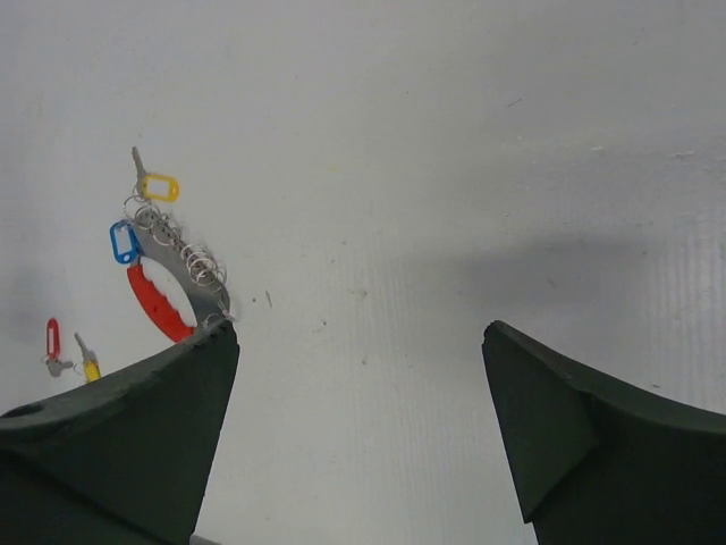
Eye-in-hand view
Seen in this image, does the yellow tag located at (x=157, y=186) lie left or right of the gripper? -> Left
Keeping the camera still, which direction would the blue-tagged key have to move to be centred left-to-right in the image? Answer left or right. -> Right
